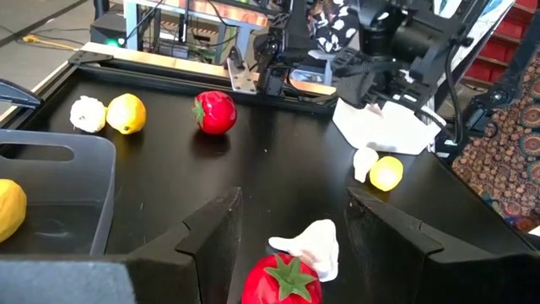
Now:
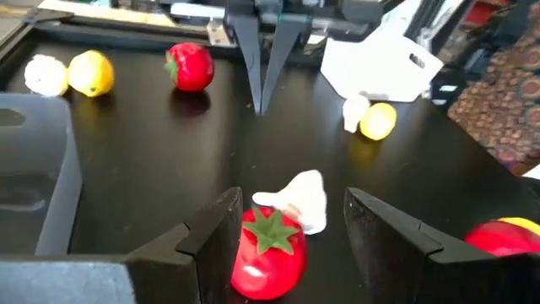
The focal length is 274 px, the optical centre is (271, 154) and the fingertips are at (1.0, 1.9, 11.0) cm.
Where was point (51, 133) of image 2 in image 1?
[96, 169]
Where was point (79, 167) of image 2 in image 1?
[113, 200]
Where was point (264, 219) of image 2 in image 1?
[284, 265]
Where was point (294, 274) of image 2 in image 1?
out of view
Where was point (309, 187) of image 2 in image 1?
[322, 235]
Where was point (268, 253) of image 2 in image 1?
[288, 299]
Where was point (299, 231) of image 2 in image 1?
[316, 279]
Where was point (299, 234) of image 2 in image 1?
[315, 282]
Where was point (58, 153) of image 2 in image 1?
[102, 186]
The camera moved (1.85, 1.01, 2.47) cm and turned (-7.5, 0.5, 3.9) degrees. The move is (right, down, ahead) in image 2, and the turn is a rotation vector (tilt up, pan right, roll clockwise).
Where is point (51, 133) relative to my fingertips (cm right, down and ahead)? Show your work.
In image 1: (96, 169)
Lens distortion: small
With the camera's turn undone = (96, 169) rotated by (7.5, -0.5, -3.9) degrees = (93, 145)
Disparity in x = 93 − 51 = 42 px
Pixels from centre = 93 − 271 = -178 px
Depth = (focal length × move right − pixels from centre × move ahead) / disparity = (274 × 1.85 − (-178) × 2.47) / 42 = (506.9 − (-439.66)) / 42 = 946.56 / 42 = 22.5 cm
Right of the camera ≈ -18.4 cm
Down from the camera ≈ -1.7 cm
Offset = (right, down, depth) − fingertips = (-18.4, -1.7, 22.5) − (1.0, 1.9, 11.0) = (-19.4, -3.6, 11.5) cm
If I closed now, would that point be between the fingertips? no
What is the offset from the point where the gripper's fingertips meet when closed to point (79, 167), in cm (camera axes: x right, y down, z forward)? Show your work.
In image 1: (113, 200)
Lens distortion: small
With the camera's turn undone = (113, 200) rotated by (7.5, -0.5, -3.9) degrees = (115, 174)
Disparity in x = 115 − 79 = 36 px
Pixels from centre = 115 − 271 = -156 px
Depth = (focal length × move right − pixels from centre × move ahead) / disparity = (274 × 1.85 − (-156) × 2.47) / 36 = (506.9 − (-385.32)) / 36 = 892.22 / 36 = 24.8 cm
Right of the camera ≈ -17.6 cm
Down from the camera ≈ 1.2 cm
Offset = (right, down, depth) − fingertips = (-17.6, 1.2, 24.8) − (1.0, 1.9, 11.0) = (-18.6, -0.7, 13.8) cm
If I closed now, would that point be between the fingertips? no
